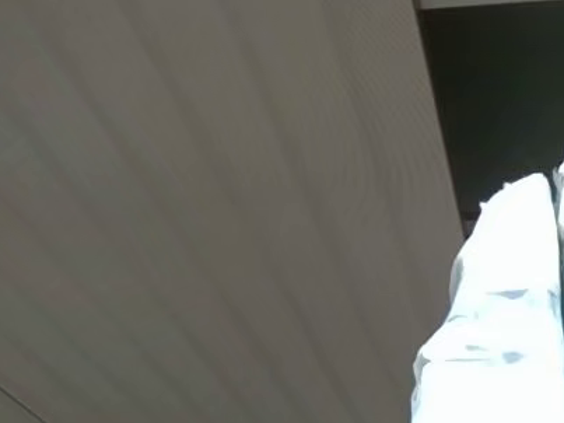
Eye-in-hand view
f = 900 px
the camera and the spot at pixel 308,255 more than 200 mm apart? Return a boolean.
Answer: true
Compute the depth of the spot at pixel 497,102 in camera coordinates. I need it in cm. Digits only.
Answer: 77.8
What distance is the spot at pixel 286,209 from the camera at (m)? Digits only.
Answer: 0.522
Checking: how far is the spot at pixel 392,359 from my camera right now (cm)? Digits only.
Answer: 66.6
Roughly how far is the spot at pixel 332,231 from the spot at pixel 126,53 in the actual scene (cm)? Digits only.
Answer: 16.1
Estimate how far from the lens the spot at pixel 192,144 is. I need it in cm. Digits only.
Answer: 48.8
